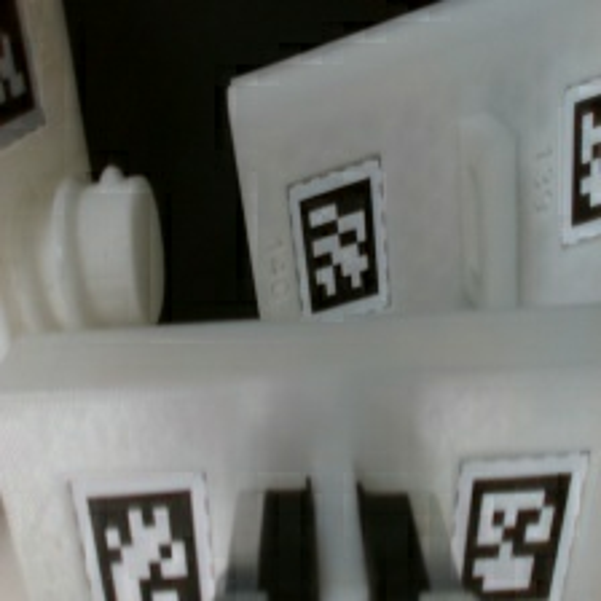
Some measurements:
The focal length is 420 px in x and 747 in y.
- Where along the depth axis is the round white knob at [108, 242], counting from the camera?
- Looks like 9.0 cm.
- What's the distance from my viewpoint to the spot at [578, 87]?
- 11.1 cm.
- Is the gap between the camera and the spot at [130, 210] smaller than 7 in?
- Yes.
